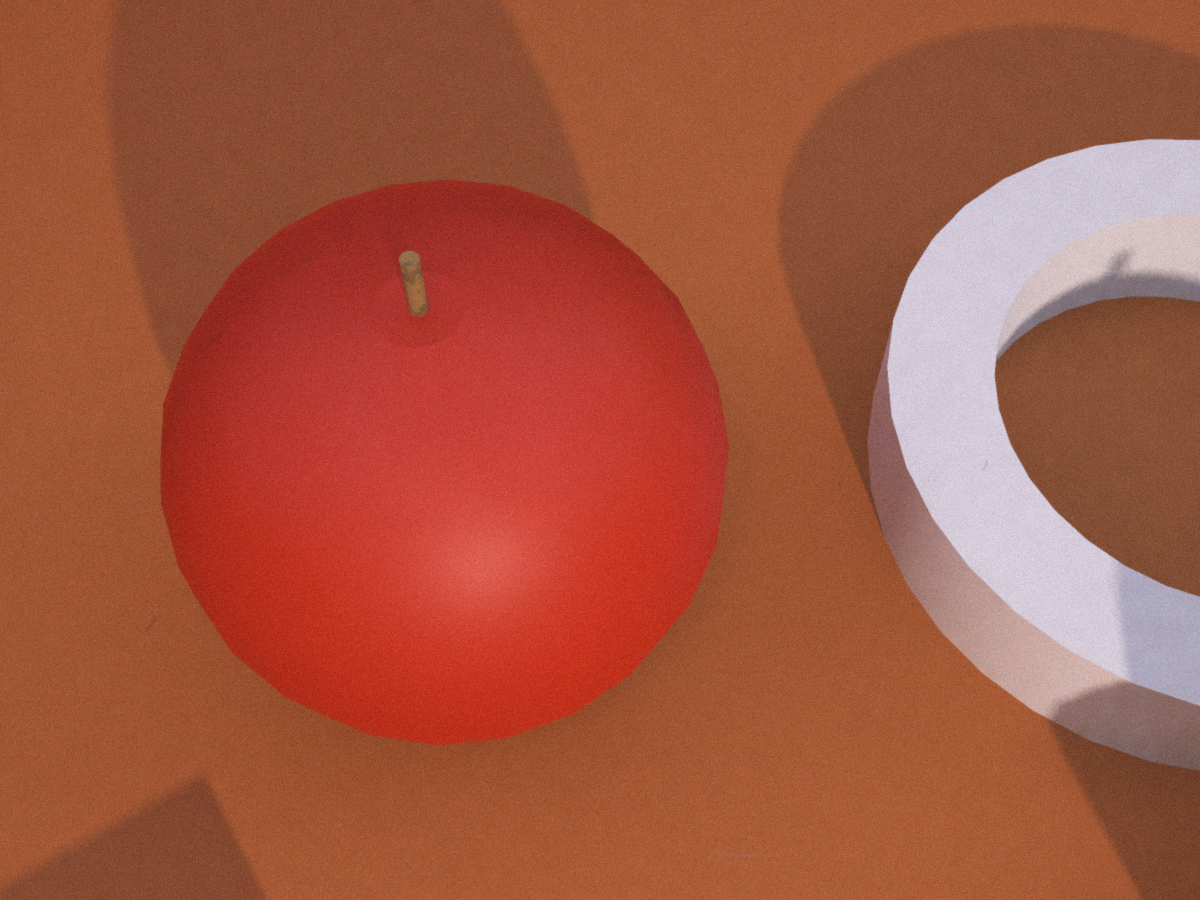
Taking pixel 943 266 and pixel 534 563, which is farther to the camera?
pixel 943 266

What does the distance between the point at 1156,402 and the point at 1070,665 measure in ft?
0.228

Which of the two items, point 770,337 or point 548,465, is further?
point 770,337

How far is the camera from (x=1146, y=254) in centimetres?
27.5

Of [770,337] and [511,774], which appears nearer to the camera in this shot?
[511,774]

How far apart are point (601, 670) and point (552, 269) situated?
0.055 meters

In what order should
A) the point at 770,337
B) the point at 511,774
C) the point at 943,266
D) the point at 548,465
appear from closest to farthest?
the point at 548,465, the point at 511,774, the point at 943,266, the point at 770,337

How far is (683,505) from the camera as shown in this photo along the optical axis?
0.663 ft

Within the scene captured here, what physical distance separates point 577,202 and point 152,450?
0.310 ft

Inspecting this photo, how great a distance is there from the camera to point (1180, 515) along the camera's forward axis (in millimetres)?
262

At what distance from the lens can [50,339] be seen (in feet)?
0.932

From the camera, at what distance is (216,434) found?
0.195m

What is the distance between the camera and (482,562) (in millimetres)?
187

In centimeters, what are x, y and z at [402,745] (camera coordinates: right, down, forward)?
(-3.2, 4.7, 24.2)

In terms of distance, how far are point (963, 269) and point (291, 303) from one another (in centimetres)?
12.1

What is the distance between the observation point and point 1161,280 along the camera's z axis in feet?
0.923

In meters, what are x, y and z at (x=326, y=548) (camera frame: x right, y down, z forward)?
(-0.034, 0.012, 0.188)

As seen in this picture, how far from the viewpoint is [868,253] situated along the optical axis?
29.2cm

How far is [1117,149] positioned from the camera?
27.3 centimetres

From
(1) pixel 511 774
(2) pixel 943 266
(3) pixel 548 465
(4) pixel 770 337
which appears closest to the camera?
(3) pixel 548 465

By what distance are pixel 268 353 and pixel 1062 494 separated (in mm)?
144

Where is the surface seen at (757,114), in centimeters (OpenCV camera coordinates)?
(3.2, -6.9, 31.1)

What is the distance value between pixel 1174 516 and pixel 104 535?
18.6 centimetres
